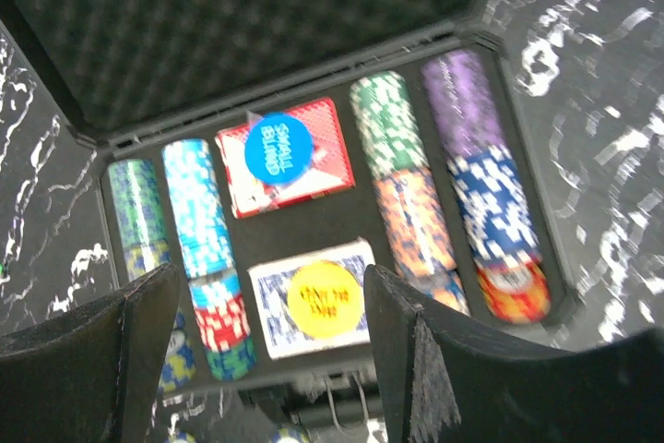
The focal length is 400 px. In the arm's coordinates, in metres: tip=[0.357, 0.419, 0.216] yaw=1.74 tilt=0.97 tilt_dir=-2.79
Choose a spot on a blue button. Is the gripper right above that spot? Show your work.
Blue button: pixel (279, 145)
Spot straight below the gripper: (324, 265)
Offset right in the picture: about -0.028 m
Offset up in the picture: about 0.083 m
Picture right, in the arm's axes = (cos(yaw), sin(yaw)) = (cos(1.74), sin(1.74)) = (-0.168, 0.986)
Picture up, in the arm's axes = (-sin(yaw), cos(yaw)) = (-0.986, -0.168)
Move = offset right * picture right + offset up * picture up = -0.028 * (-0.168, 0.986) + 0.083 * (-0.986, -0.168) = (-0.077, -0.042) m
Target = tip + move = (0.357, 0.419) + (-0.077, -0.042) = (0.280, 0.377) m
Length of the move = sqrt((-0.077)^2 + (-0.042)^2) = 0.088 m
Lined up (within 0.02 m)? 0.088 >= 0.02, so no
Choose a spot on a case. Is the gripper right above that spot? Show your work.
Case: pixel (158, 69)
Spot straight below the gripper: (324, 265)
Offset right in the picture: about -0.130 m
Offset up in the picture: about 0.154 m
Picture right, in the arm's axes = (cos(yaw), sin(yaw)) = (cos(1.74), sin(1.74)) = (-0.168, 0.986)
Picture up, in the arm's axes = (-sin(yaw), cos(yaw)) = (-0.986, -0.168)
Move = offset right * picture right + offset up * picture up = -0.130 * (-0.168, 0.986) + 0.154 * (-0.986, -0.168) = (-0.130, -0.154) m
Target = tip + move = (0.357, 0.419) + (-0.130, -0.154) = (0.227, 0.265) m
Length of the move = sqrt((-0.130)^2 + (-0.154)^2) = 0.202 m
Lined up (within 0.02 m)? 0.202 >= 0.02, so no
